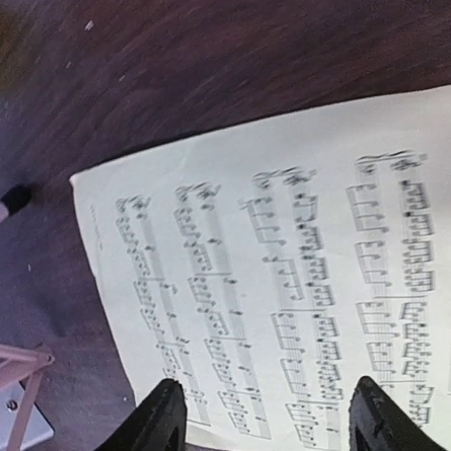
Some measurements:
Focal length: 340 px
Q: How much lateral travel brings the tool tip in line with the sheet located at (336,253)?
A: 31 millimeters right
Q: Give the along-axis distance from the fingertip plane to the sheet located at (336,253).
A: 65 millimeters
